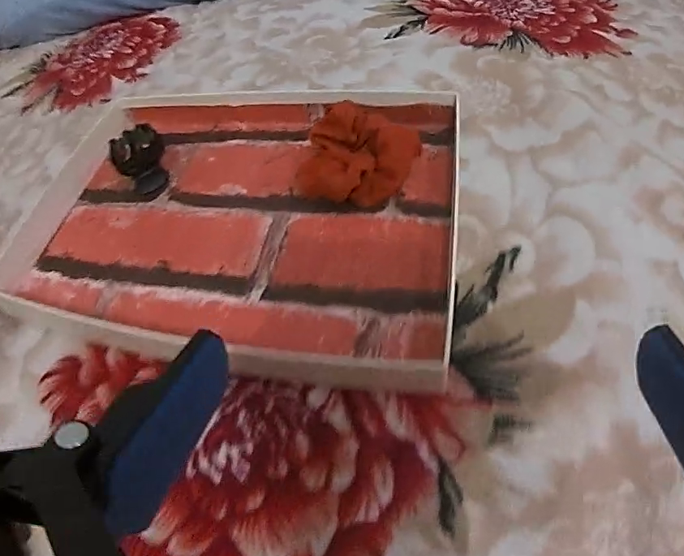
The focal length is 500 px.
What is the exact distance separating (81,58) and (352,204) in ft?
1.726

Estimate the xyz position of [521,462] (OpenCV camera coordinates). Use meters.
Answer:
(0.085, 0.096, 0.229)

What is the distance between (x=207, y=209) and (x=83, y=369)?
15.2 centimetres

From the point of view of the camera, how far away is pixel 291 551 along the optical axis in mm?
220

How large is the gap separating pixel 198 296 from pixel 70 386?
0.109 metres

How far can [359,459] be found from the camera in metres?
0.247

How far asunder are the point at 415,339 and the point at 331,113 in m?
0.171

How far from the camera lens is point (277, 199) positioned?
367 millimetres

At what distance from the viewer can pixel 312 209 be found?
0.354 meters

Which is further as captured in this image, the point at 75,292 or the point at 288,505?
the point at 75,292

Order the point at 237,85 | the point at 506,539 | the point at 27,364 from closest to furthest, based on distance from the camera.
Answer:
the point at 506,539, the point at 27,364, the point at 237,85

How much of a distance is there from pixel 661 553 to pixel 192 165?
0.423 metres

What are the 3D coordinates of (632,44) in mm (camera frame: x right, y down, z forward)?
(317, -251, 439)

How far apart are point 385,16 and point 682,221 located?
428mm

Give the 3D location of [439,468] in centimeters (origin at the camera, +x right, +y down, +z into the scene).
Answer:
(4.5, 9.8, 23.7)

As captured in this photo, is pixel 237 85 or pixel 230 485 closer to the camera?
pixel 230 485

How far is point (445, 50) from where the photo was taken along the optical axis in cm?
45.8

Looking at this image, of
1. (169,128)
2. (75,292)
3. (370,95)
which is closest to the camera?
(75,292)

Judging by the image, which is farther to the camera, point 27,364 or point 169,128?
point 169,128

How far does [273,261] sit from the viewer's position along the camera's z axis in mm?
330

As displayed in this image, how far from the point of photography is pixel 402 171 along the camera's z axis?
0.336 m

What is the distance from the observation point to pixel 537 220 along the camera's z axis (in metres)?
0.317

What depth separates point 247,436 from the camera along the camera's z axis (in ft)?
0.855
